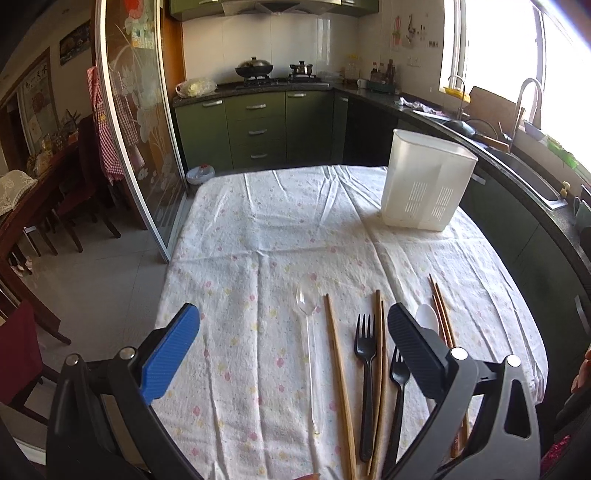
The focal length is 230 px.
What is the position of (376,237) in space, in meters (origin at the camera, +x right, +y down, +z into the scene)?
(0.138, -0.009, 0.356)

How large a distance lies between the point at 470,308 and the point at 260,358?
0.302m

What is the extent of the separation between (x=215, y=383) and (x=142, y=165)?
48.52 inches

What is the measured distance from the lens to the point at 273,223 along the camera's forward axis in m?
0.388

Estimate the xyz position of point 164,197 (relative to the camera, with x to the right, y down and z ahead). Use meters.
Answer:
(-0.849, -0.298, 1.316)

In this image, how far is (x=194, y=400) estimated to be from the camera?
0.183 meters

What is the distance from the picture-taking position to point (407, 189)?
32.1 cm

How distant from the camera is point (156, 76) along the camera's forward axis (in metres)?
1.033

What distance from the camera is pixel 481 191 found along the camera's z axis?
55.6 centimetres

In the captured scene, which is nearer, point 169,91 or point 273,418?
point 273,418

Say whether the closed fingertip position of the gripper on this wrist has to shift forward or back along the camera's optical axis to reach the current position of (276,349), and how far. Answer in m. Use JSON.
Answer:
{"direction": "forward", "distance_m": 0.103}

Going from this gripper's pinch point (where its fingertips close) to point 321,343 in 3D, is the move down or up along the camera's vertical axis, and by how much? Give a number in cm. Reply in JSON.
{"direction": "down", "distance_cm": 7.9}

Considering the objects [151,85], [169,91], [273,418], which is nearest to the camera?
[273,418]

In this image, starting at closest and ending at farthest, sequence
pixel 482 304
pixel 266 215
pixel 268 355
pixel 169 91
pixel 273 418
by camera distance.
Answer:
pixel 273 418 → pixel 268 355 → pixel 482 304 → pixel 266 215 → pixel 169 91

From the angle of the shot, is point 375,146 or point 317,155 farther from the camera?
point 317,155

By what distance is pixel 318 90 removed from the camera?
1520 mm

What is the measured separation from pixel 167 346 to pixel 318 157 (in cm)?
210.6

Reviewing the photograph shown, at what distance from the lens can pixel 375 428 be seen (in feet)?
0.524

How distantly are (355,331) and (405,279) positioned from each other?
0.113 metres

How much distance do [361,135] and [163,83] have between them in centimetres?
147.3

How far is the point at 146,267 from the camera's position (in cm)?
122.9

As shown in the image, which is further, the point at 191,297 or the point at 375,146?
the point at 375,146

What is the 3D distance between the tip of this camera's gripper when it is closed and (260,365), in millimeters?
136

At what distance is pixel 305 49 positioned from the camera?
5.356ft

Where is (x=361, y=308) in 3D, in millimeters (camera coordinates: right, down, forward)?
(86, 82, 269)

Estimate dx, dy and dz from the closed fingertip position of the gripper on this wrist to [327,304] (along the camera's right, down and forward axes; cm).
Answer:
(4.4, 4.3, 14.4)

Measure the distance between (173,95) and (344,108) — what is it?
4.533ft
